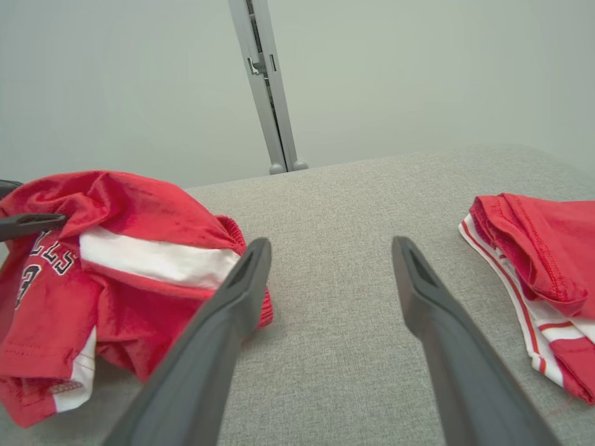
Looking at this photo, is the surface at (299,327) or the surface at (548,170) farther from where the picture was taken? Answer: The surface at (548,170).
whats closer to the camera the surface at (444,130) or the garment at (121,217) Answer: The garment at (121,217).
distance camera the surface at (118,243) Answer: 23.7 centimeters.
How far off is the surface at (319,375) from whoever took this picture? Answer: 21.4 centimeters.
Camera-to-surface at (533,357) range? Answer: 18.7 centimeters.
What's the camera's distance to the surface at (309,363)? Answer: 22.1 centimeters.
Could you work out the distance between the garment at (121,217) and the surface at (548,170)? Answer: 49.3 centimeters.
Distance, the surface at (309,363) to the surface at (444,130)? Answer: 74.4 centimeters.
